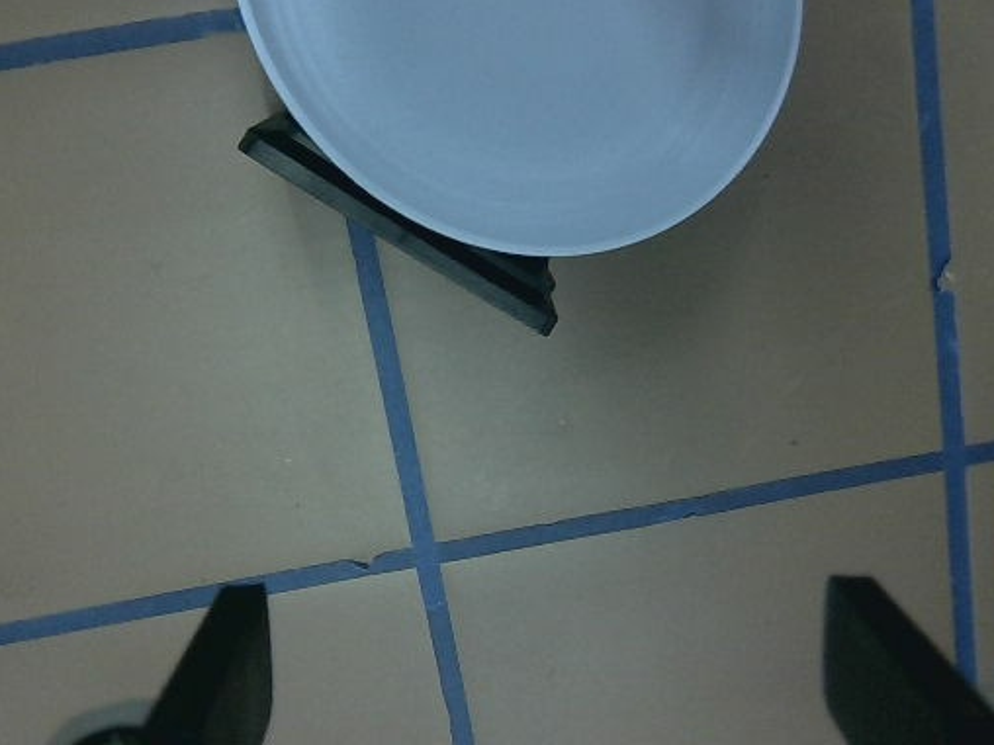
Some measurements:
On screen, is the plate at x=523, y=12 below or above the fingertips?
In the image, the plate at x=523, y=12 is above the fingertips.

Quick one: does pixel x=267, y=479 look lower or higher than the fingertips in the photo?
In the photo, pixel x=267, y=479 appears higher than the fingertips.

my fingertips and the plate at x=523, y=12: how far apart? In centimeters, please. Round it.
Estimated at 23 cm.

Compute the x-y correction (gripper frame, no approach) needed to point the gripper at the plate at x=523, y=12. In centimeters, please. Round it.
The gripper should go 1 cm right and 14 cm up.

